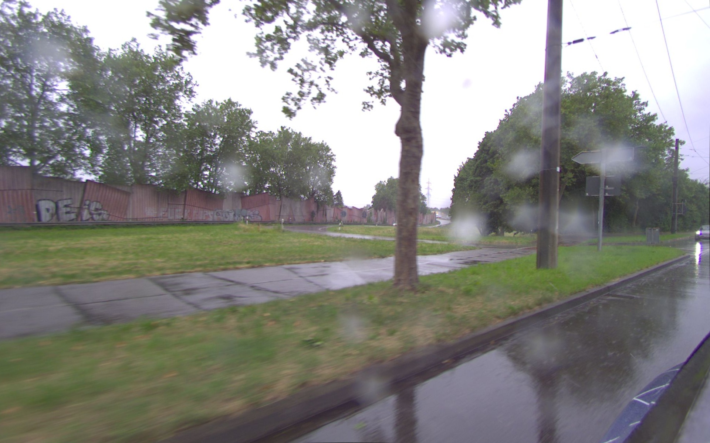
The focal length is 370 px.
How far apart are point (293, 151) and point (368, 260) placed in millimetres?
53685

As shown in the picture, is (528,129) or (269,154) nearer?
(528,129)

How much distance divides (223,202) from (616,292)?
162 feet

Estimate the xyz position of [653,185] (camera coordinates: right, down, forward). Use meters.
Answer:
(38.57, -3.96, 46.77)

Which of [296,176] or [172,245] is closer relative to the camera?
[172,245]

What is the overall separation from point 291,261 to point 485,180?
42.0 meters

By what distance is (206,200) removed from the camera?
47.8 meters

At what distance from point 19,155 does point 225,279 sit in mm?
32706

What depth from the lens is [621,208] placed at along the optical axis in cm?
4679

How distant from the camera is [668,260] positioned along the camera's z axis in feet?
43.0

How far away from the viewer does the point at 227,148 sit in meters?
47.2

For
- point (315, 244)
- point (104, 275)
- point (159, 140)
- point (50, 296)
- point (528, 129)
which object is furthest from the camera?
point (159, 140)

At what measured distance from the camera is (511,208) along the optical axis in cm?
4368

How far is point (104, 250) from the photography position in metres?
13.3

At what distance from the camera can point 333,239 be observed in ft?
70.7

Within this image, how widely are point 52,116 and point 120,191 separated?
9766 millimetres

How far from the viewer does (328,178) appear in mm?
76044

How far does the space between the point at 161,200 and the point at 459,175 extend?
5094 cm

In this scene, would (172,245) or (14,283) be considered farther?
(172,245)

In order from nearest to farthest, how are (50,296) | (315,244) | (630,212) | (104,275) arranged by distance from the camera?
(50,296), (104,275), (315,244), (630,212)

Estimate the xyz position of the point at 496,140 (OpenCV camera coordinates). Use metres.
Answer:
(18.50, -9.34, 46.50)

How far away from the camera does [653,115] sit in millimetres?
40495

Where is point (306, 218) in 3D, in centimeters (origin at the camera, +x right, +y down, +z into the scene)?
(-875, 25, 7297)
